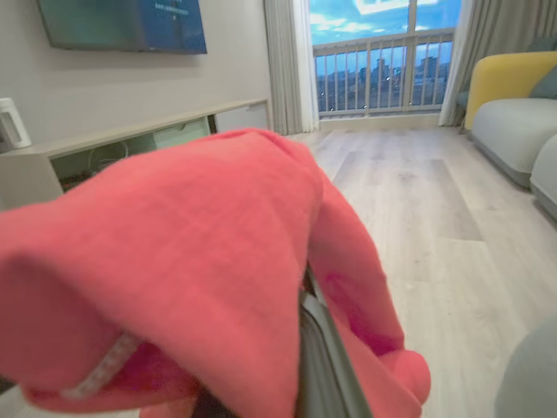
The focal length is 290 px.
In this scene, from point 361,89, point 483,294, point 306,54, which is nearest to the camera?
point 483,294

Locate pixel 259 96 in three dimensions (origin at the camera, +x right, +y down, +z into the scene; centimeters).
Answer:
(-21.7, -127.5, 326.4)

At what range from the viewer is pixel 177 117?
64.27 inches

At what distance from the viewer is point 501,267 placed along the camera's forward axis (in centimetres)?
98.4

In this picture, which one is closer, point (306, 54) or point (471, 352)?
point (471, 352)

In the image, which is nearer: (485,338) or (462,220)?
(485,338)

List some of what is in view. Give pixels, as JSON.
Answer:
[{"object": "clothing", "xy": [143, 244]}]

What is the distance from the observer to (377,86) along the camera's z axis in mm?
3776

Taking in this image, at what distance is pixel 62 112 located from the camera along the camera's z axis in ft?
4.47

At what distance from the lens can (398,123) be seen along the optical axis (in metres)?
3.48

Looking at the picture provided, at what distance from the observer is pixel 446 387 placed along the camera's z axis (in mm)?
640

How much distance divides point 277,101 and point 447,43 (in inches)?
84.17

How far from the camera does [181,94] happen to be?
2111mm

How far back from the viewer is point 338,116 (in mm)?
3935

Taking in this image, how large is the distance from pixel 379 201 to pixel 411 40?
9.753 feet

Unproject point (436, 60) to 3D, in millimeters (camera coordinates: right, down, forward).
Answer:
(1930, -1822, 3479)

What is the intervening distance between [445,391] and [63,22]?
1.94 meters

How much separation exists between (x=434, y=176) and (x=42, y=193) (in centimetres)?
209.0
